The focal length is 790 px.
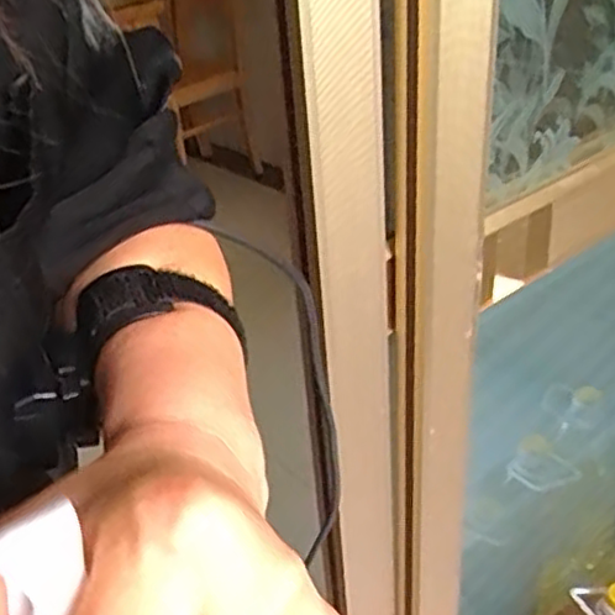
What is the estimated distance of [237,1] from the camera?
22.80 inches

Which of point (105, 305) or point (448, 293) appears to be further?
point (448, 293)

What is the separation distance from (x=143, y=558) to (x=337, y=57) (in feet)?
1.725

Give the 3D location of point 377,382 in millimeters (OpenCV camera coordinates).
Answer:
(63, 69, 723)

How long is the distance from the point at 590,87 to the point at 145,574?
739 mm

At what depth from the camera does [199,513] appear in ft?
0.510

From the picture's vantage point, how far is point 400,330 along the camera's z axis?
699 millimetres

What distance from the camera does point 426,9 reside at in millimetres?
565

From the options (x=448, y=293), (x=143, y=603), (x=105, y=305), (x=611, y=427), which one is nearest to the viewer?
(x=143, y=603)

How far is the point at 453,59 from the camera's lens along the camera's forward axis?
591mm

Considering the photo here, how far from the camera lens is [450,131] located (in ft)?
2.025

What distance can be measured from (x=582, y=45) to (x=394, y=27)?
0.840 feet

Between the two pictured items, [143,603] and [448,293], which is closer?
[143,603]

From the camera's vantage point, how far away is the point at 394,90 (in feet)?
1.998

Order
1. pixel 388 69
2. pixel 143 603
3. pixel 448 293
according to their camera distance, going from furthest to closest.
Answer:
pixel 448 293 → pixel 388 69 → pixel 143 603

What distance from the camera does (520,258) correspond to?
0.740 meters

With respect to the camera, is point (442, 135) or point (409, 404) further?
point (409, 404)

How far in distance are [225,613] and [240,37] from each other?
508mm

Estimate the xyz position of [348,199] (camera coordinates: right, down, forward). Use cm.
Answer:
(3.3, -8.7, 66.6)

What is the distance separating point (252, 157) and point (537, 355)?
108.5 cm

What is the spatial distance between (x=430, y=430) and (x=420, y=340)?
9.4 cm

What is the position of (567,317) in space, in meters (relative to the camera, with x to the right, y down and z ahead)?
(0.482, 0.023, 1.520)

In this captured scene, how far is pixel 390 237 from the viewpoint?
0.662 metres
